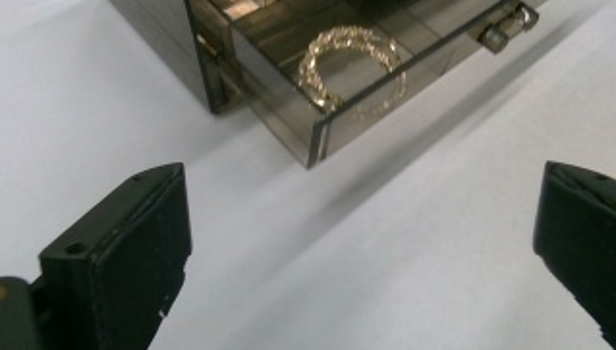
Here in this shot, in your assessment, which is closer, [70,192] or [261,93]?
[261,93]

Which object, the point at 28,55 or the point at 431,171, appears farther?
the point at 28,55

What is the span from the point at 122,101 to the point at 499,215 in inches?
7.59

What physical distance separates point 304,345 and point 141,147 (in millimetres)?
117

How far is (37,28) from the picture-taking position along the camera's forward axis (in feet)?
0.800

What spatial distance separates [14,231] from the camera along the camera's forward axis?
0.178 m

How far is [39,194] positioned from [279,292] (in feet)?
0.379

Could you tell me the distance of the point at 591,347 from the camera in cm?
16.0

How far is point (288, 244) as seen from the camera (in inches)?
7.03

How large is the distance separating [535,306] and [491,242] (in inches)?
1.16

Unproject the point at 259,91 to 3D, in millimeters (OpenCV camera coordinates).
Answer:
(-19, -33, 163)

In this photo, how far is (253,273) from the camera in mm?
172

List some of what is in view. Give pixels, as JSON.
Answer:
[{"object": "smoked drawer box", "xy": [342, 14]}, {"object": "bracelet", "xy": [352, 68]}]

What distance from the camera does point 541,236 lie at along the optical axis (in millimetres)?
89

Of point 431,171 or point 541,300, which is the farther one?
point 431,171

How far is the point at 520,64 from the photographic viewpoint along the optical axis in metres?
0.241

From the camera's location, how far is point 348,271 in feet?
0.568

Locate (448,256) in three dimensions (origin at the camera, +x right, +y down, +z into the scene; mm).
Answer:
(60, 34, 177)
